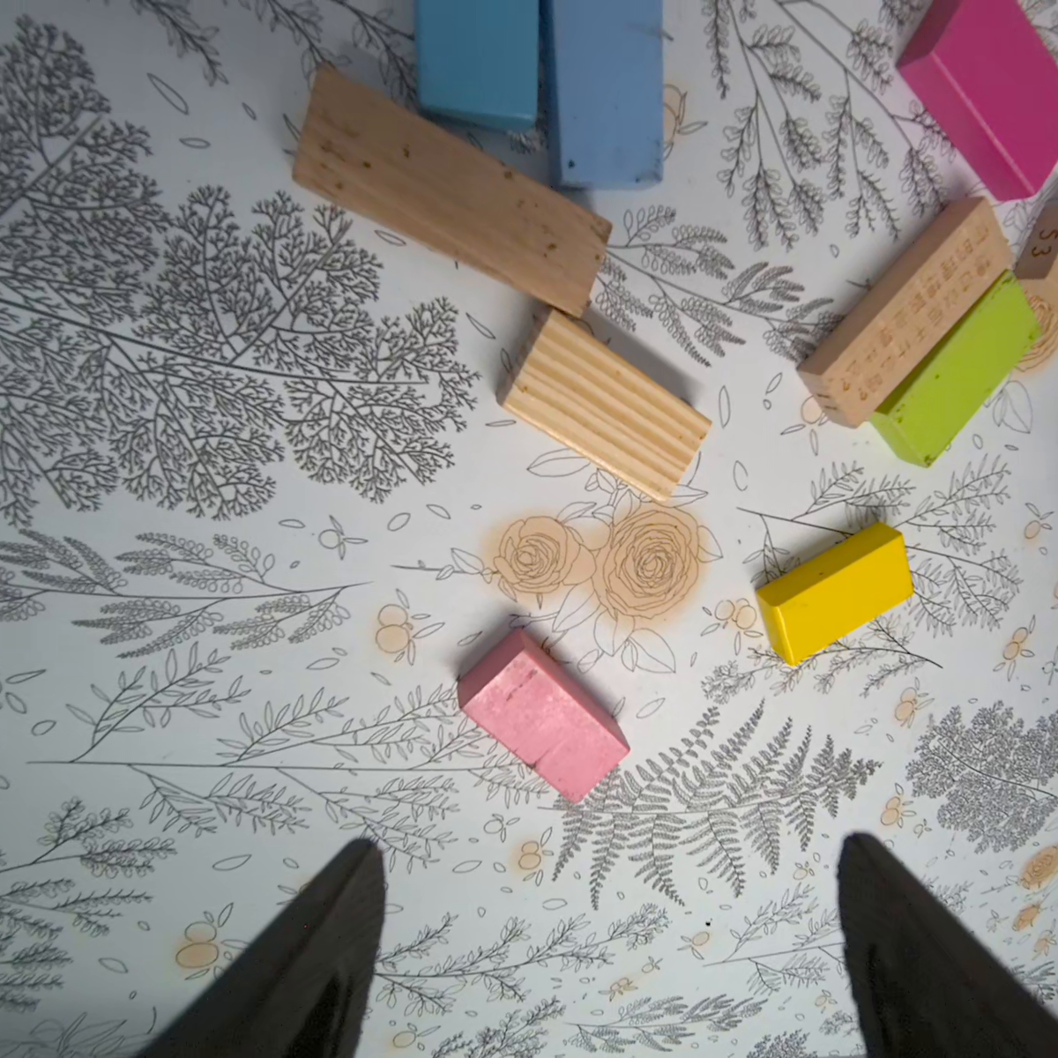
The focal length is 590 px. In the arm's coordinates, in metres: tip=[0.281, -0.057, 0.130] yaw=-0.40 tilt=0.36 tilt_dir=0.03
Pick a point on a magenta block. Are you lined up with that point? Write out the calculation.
Magenta block: pixel (979, 68)
Spot straight below the gripper: (491, 580)
Offset right in the picture ≈ 0.147 m
Offset up in the picture ≈ 0.142 m
Picture right, in the arm's axes = (cos(yaw), sin(yaw)) = (cos(-0.40), sin(-0.40)) = (0.921, -0.389)
Picture up, in the arm's axes = (-sin(yaw), cos(yaw)) = (0.389, 0.921)
Move = offset right × picture right + offset up × picture up = 0.147 × (0.921, -0.389) + 0.142 × (0.389, 0.921) = (0.191, 0.074) m
Target = tip + move = (0.281, -0.057) + (0.191, 0.074) = (0.472, 0.017) m
Distance to move = √(0.191² + 0.074²) = 0.205 m
Lined up (within 0.02 m)? 0.205 ≥ 0.02, so no
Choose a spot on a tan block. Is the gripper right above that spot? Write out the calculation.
Tan block: pixel (397, 170)
Spot straight below the gripper: (491, 580)
Offset right in the picture ≈ -0.019 m
Offset up in the picture ≈ 0.108 m
Picture right, in the arm's axes = (cos(yaw), sin(yaw)) = (cos(-0.40), sin(-0.40)) = (0.921, -0.389)
Picture up, in the arm's axes = (-sin(yaw), cos(yaw)) = (0.389, 0.921)
Move = offset right × picture right + offset up × picture up = -0.019 × (0.921, -0.389) + 0.108 × (0.389, 0.921) = (0.025, 0.107) m
Target = tip + move = (0.281, -0.057) + (0.025, 0.107) = (0.306, 0.050) m
Distance to move = √(0.025² + 0.107²) = 0.110 m
Lined up (within 0.02 m)? 0.110 ≥ 0.02, so no
